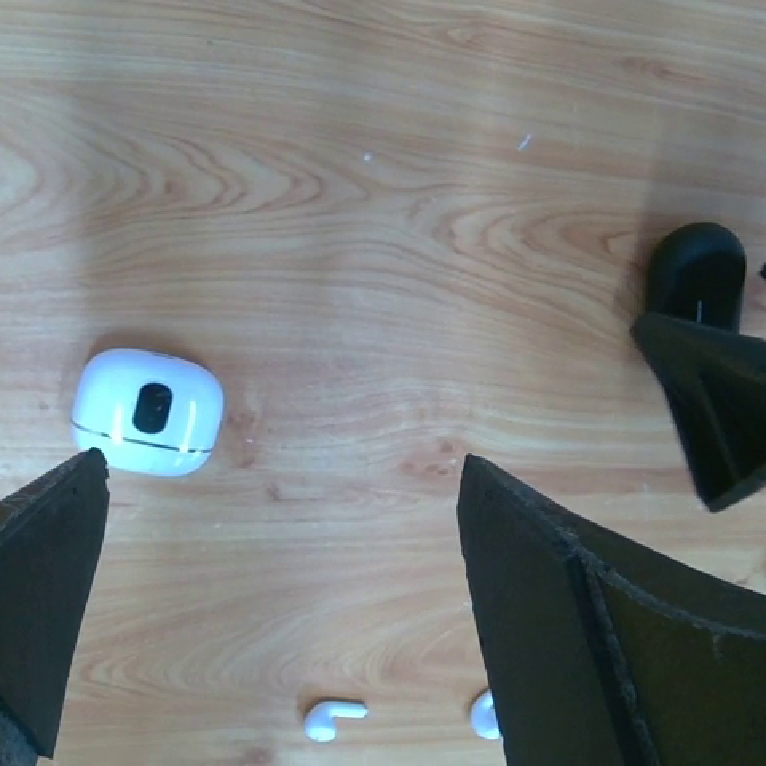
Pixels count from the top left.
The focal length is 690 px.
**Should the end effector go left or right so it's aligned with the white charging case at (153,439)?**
Left for the white charging case at (153,439).

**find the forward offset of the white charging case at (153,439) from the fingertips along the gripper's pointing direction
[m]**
Roughly 0.063 meters.

